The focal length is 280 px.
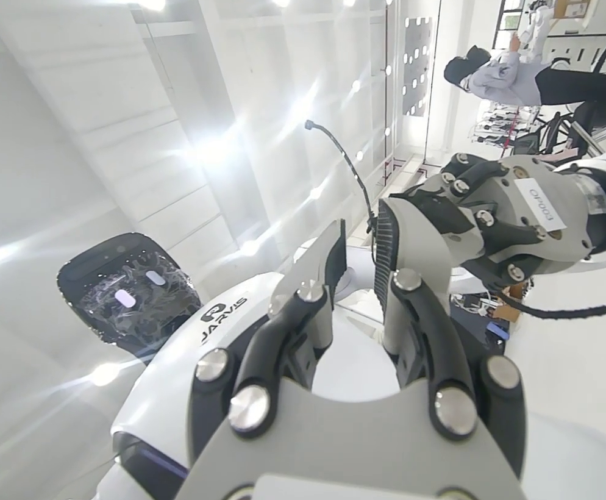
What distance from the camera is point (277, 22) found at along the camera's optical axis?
3.772m

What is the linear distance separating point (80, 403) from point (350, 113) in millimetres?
5962

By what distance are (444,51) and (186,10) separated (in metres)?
4.879

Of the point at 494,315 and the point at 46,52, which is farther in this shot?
the point at 494,315

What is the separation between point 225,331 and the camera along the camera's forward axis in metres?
0.380

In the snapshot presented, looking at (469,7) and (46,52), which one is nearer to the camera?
(46,52)

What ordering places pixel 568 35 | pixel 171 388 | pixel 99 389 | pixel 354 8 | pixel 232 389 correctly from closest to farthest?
pixel 232 389, pixel 171 388, pixel 568 35, pixel 99 389, pixel 354 8

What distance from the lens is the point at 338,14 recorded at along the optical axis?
4.304m

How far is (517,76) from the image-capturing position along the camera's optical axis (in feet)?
4.991

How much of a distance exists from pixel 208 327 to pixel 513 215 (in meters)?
0.369

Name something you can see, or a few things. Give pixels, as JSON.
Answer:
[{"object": "zip tie", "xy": [346, 160]}]

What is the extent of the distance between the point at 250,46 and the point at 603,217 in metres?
4.694

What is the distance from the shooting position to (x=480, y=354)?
0.065 meters

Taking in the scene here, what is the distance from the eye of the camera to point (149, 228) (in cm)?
417.3

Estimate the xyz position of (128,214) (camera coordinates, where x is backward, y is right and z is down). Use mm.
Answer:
(-4029, -2177, -511)

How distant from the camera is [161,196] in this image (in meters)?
4.149

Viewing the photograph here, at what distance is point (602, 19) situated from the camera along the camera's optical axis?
1764mm

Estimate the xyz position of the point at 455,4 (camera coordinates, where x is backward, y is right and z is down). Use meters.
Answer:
(-4.344, 2.987, -4.873)
